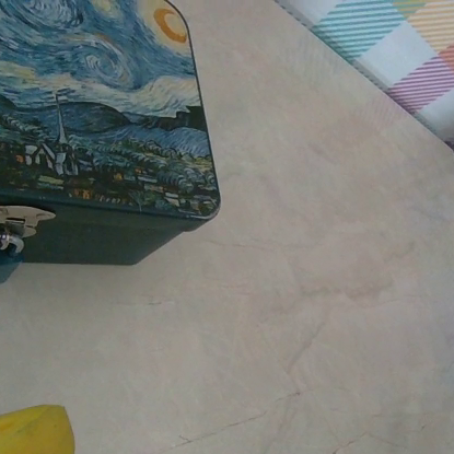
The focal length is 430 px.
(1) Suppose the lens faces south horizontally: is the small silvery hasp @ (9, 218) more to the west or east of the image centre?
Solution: east
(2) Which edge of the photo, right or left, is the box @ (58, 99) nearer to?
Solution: left
